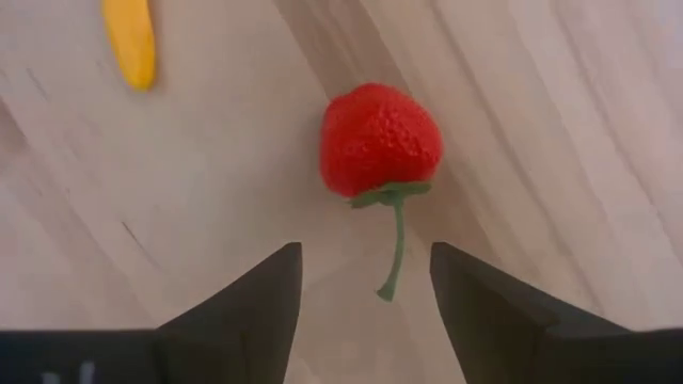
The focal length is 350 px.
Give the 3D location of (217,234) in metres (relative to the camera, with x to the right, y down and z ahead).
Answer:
(-0.050, 0.016, 0.142)

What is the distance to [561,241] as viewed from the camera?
143mm

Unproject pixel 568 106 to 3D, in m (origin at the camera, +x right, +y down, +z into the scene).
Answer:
(0.091, -0.035, 0.135)

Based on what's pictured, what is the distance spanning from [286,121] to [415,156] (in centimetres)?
5.8

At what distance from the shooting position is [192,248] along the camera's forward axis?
0.143 meters

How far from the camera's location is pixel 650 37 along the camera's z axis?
0.432ft

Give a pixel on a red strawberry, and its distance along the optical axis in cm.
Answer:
(381, 140), 10.0 cm

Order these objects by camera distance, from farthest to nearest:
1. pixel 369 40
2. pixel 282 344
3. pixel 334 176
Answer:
1. pixel 369 40
2. pixel 334 176
3. pixel 282 344

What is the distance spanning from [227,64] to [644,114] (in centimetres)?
16.5

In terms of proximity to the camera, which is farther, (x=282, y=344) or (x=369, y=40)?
(x=369, y=40)

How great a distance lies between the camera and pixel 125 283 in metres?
0.145

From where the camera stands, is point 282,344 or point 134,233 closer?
point 282,344

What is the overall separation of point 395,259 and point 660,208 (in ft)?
0.365

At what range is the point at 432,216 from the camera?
141 millimetres

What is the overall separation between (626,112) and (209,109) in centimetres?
16.5

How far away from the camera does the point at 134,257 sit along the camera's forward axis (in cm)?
14.3

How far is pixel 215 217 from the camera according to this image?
14.1cm

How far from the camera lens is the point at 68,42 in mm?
131
